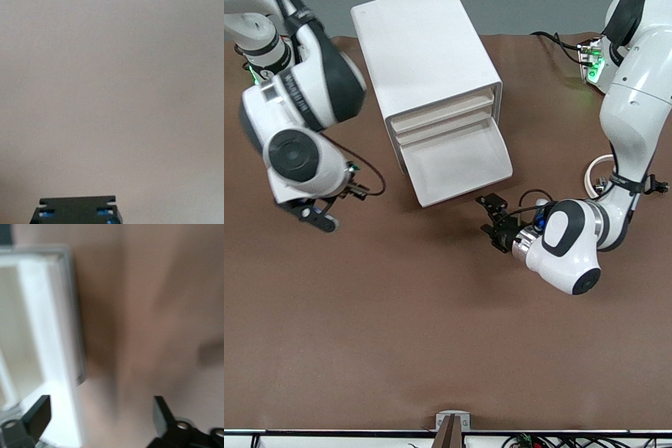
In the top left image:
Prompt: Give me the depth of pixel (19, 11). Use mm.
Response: 343 millimetres.

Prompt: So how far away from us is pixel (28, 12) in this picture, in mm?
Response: 346 millimetres.

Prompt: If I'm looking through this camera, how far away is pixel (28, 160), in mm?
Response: 394 millimetres.

